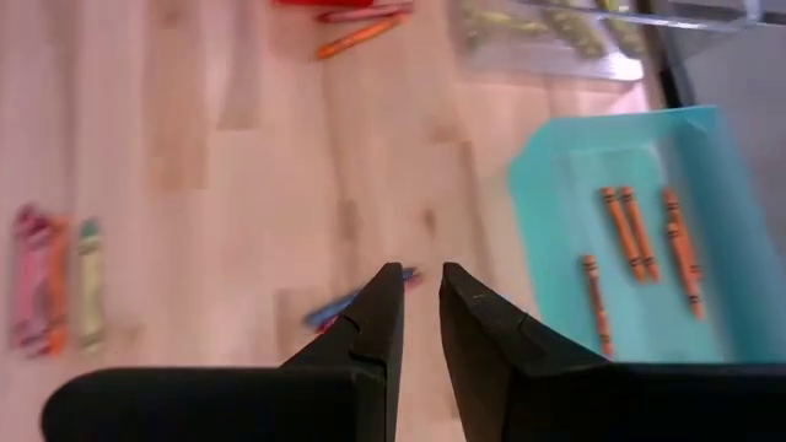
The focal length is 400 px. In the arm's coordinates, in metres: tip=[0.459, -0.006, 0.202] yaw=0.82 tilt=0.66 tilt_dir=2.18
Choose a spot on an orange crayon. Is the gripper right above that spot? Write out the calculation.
Orange crayon: at (357, 34)
Going straight down, the gripper lands at: (359, 317)
Gap right in the image ≈ -0.009 m
Gap up in the image ≈ 0.242 m
Image right, in the arm's axes = (cos(yaw), sin(yaw)) = (cos(0.82), sin(0.82)) = (0.682, 0.731)
Image up, in the arm's axes = (-sin(yaw), cos(yaw)) = (-0.731, 0.682)
Move = gap right * image right + gap up * image up = -0.009 * (0.682, 0.731) + 0.242 * (-0.731, 0.682) = (-0.183, 0.158) m
Goal = tip + move = (0.459, -0.006) + (-0.183, 0.158) = (0.276, 0.152) m
Length of the move = sqrt((-0.183)^2 + 0.158^2) = 0.242 m
Lined up (within 0.02 m)? 0.242 >= 0.02, so no
